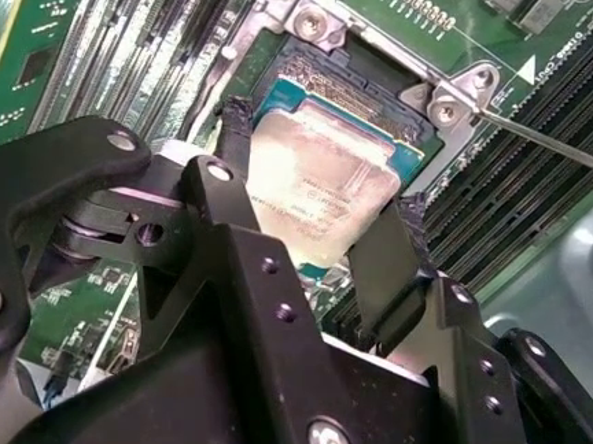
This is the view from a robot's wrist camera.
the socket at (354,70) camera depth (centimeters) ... 15.3
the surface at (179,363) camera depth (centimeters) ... 6.9
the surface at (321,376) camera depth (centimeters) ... 7.0
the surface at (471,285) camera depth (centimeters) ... 20.0
